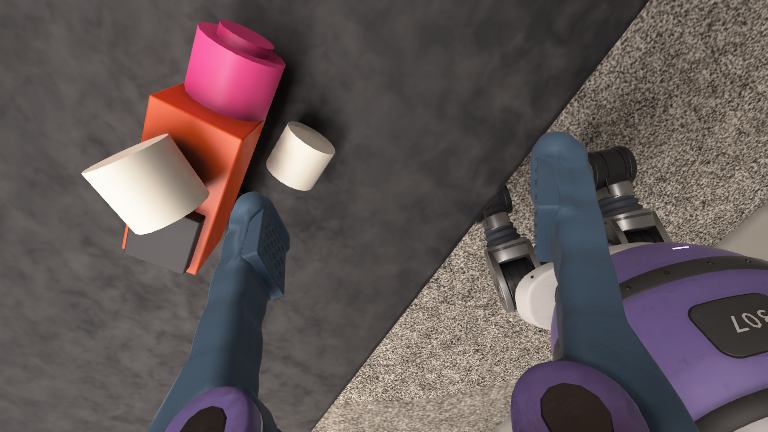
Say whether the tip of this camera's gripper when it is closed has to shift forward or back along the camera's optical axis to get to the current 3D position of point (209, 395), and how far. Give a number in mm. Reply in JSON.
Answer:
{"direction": "back", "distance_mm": 68}

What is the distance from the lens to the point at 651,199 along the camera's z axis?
4.634ft

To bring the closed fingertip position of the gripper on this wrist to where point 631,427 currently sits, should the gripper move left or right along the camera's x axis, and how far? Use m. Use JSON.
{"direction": "right", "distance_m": 0.029}

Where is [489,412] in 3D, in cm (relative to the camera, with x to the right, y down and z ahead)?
(67.1, 124.9, 211.0)

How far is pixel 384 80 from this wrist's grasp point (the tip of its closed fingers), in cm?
33.3

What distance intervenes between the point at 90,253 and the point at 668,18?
1.672 meters

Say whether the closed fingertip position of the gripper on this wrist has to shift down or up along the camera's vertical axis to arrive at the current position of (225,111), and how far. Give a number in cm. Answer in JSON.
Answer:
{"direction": "up", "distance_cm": 10.2}

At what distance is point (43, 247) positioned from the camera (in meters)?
0.526

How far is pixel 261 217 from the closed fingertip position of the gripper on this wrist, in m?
0.053

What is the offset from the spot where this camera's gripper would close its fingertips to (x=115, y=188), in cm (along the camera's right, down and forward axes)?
(-23.2, -1.4, 14.5)

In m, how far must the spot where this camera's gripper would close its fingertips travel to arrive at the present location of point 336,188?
0.368

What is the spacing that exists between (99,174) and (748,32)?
1.788 metres

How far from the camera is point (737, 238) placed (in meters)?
1.477

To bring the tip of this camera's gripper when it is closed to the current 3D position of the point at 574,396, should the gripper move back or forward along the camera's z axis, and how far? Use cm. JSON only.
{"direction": "back", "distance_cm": 8.5}

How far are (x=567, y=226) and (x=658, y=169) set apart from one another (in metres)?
1.665

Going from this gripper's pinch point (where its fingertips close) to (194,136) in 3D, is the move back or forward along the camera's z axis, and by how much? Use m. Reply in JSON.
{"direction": "forward", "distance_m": 0.198}

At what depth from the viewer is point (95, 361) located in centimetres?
65.3

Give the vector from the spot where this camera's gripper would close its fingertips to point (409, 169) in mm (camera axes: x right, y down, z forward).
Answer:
(32, -59, 349)

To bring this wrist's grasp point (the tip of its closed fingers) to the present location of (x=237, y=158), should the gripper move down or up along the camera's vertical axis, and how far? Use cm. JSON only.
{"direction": "up", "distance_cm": 5.2}

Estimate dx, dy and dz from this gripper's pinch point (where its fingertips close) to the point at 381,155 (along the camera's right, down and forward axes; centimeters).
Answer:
(-0.9, -7.7, 33.7)
